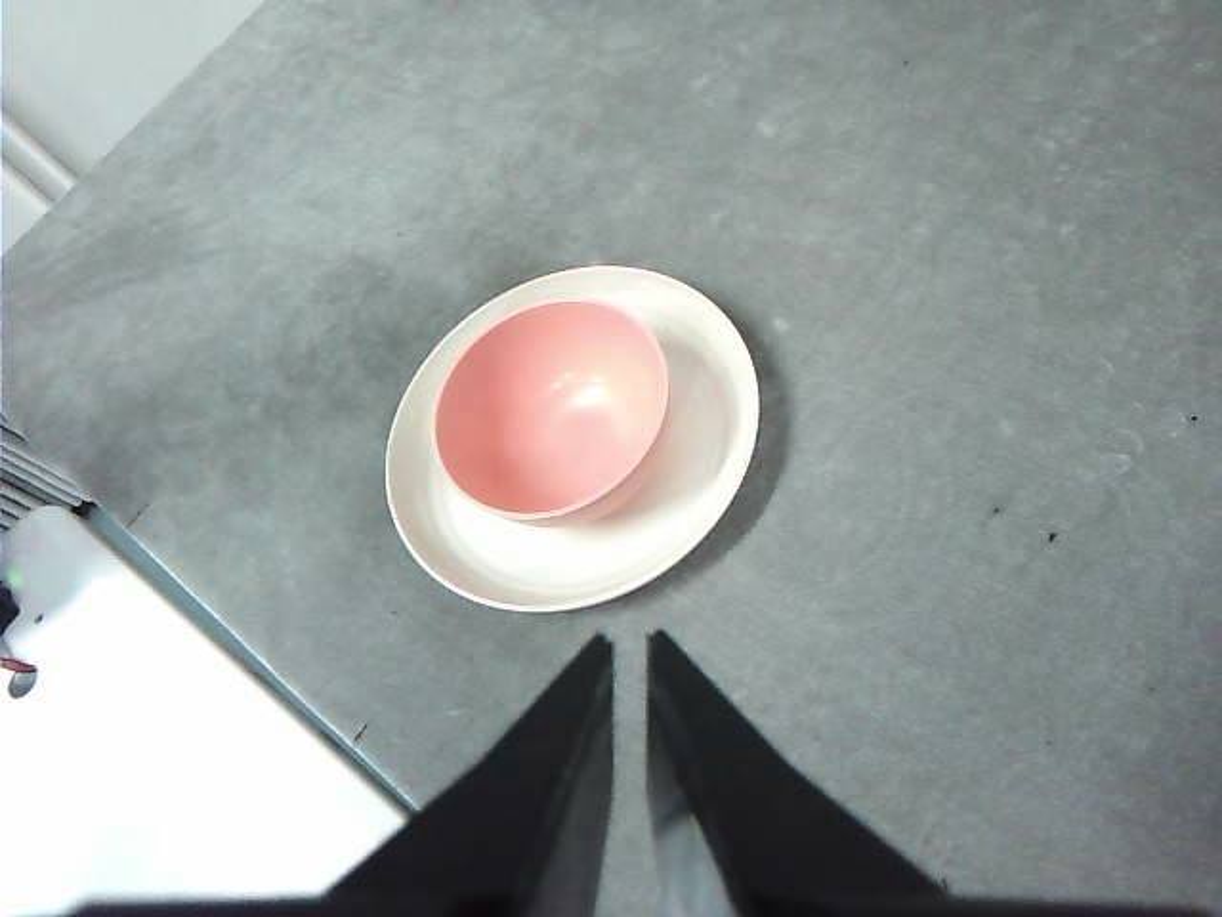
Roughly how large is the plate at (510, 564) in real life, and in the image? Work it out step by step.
Real size ≈ 20.6 cm
Edge pixels: (409, 548), (735, 330)
Apparent size = √((735 − 409)² + (548 − 330)²) = 392 px
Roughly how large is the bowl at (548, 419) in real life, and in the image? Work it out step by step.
Real size ≈ 11.8 cm
Edge pixels: (495, 510), (607, 306)
Apparent size = √((607 − 495)² + (510 − 306)²) = 233 px
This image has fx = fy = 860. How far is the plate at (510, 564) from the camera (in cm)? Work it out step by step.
Depth = focal length × real size / apparent size = 860 × 20.6 / 392 = 45.2 cm
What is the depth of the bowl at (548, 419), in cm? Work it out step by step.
Depth = focal length × real size / apparent size = 860 × 11.8 / 233 = 43.6 cm
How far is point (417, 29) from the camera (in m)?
0.690
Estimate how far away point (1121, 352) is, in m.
0.402
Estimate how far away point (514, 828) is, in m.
0.075
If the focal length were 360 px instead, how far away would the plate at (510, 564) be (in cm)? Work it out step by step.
Depth = focal length × real size / apparent size = 360 × 20.6 / 392 = 18.9 cm
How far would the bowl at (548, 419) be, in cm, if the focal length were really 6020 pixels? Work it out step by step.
Depth = focal length × real size / apparent size = 6020 × 11.8 / 233 = 304.9 cm
